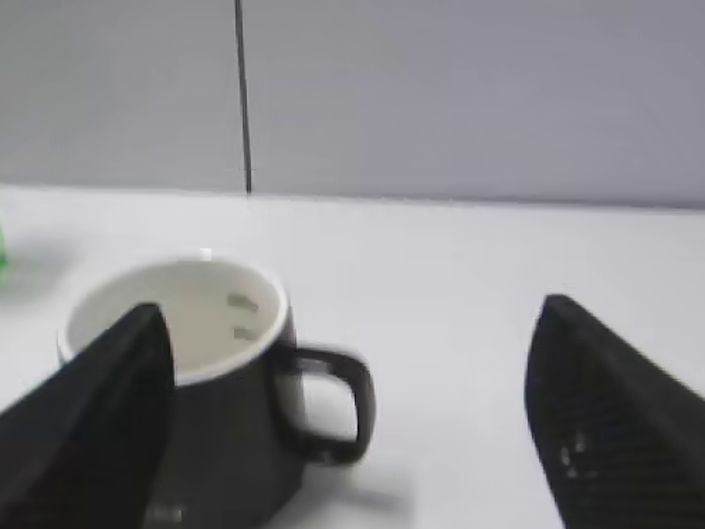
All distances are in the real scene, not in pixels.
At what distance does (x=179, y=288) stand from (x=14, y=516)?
24.0 centimetres

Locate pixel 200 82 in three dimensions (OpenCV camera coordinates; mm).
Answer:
(-117, -139, 528)

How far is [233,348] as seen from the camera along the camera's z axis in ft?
1.01

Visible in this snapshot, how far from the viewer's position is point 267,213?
1.842 feet

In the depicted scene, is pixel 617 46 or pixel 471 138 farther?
pixel 471 138

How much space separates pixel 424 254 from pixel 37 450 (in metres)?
0.44

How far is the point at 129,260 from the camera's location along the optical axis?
1.664 feet

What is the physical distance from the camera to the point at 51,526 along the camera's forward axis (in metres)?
0.08

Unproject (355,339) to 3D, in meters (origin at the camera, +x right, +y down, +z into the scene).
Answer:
(0.002, 0.046, 0.431)

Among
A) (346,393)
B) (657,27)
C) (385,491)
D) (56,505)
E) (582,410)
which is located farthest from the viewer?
(657,27)

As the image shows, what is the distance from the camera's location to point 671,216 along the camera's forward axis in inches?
22.01

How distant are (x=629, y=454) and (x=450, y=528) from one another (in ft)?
0.80

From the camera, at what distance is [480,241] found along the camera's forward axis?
52.5 cm

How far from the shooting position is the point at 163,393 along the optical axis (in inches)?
4.64

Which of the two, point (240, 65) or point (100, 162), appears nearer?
point (240, 65)

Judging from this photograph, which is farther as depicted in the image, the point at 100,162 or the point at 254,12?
the point at 100,162

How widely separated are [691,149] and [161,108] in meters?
0.42

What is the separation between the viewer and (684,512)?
0.244ft

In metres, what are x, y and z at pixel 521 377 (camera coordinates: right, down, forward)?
(0.096, 0.064, 0.400)

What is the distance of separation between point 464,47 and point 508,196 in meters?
0.13

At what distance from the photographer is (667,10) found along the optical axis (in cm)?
47.6

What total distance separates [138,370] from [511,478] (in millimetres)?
272

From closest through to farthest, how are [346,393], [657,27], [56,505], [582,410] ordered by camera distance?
[56,505] → [582,410] → [346,393] → [657,27]
